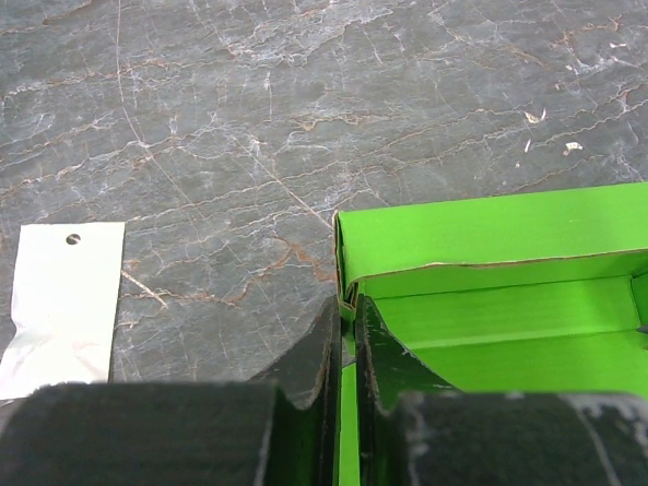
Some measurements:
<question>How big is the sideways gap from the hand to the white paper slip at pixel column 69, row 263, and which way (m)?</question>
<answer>0.129 meters to the left or so.</answer>
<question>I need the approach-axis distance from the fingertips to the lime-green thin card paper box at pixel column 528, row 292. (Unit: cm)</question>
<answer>2.5 centimeters from the fingertips.</answer>
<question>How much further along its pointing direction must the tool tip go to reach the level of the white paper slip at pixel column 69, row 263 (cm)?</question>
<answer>About 4.2 centimeters.</answer>
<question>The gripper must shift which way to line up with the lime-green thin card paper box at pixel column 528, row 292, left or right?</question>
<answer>Right, judging by the image.</answer>
